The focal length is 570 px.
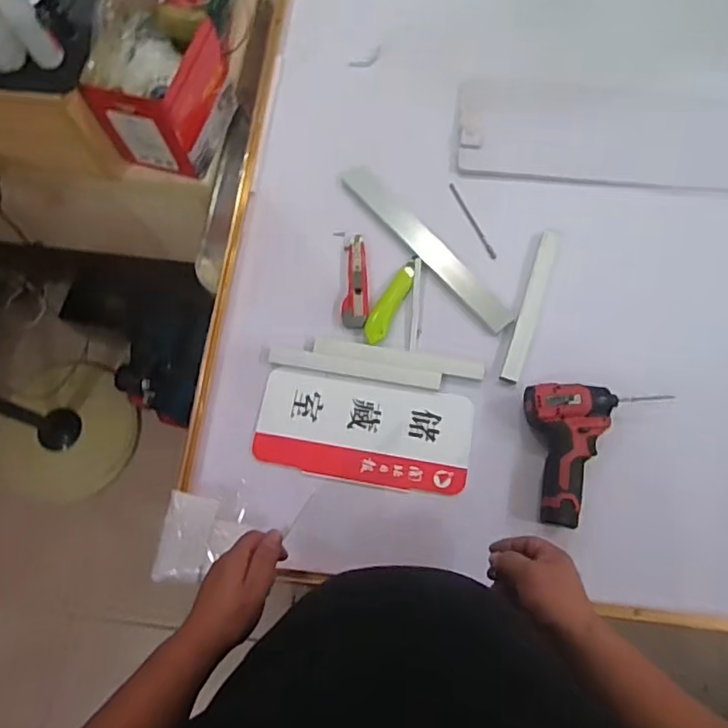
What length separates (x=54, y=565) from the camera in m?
1.59

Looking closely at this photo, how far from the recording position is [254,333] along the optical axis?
0.85 metres

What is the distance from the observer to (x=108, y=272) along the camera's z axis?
1.58 meters

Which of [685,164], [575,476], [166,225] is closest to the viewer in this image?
[575,476]

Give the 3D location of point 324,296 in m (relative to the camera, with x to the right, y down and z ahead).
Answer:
(-0.061, -0.103, 0.873)

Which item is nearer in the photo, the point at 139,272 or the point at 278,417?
the point at 278,417

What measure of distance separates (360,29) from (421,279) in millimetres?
522

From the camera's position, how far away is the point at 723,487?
0.84 meters

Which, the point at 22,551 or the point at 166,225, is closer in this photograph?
the point at 166,225

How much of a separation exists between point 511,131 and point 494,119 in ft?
0.15

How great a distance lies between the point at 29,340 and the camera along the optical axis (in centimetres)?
173.2

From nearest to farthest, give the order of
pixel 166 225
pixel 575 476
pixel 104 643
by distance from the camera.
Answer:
pixel 575 476 < pixel 166 225 < pixel 104 643

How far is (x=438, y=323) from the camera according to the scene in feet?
2.80

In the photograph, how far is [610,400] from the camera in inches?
30.83

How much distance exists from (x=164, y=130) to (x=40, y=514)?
123.8 cm

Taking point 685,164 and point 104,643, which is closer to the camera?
point 685,164

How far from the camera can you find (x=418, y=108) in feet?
3.27

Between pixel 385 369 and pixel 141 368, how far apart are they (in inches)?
38.07

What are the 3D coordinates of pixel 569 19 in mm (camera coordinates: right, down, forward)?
(410, -686, 1141)

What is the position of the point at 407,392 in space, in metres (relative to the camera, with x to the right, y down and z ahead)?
(0.064, 0.041, 0.830)

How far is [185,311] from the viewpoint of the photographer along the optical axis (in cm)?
152.3

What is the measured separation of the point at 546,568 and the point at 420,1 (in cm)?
104.6

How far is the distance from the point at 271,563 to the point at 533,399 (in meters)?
0.40
